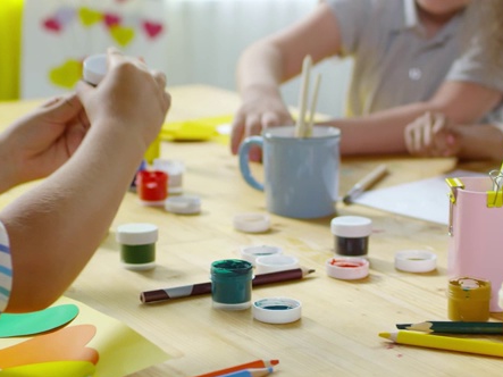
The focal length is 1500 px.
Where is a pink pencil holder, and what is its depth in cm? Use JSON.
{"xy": [492, 233], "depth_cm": 115.4}
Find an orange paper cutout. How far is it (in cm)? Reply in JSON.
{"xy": [44, 349], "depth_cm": 108.2}
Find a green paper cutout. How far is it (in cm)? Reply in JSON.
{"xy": [24, 323], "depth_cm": 113.3}
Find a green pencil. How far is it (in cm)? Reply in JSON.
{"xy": [481, 328], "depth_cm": 110.2}
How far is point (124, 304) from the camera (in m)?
1.184
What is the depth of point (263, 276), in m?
1.227
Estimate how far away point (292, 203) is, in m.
1.459
